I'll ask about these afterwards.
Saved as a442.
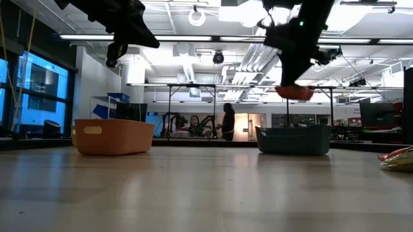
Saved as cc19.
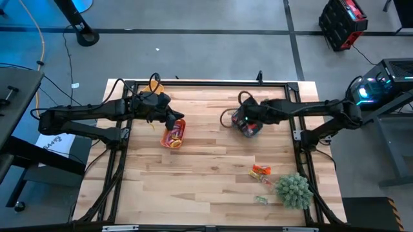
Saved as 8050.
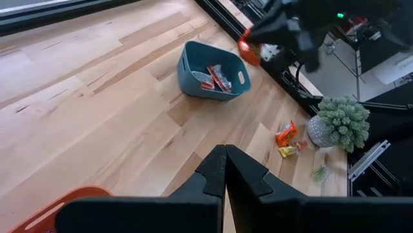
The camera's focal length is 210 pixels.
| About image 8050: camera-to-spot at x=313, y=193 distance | 19.3 in |
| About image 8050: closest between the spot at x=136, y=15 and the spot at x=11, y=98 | the spot at x=11, y=98 |
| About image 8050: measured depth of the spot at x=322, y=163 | 22.3 in |
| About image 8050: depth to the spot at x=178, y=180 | 13.1 in |
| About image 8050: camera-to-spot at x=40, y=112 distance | 10.9 in |
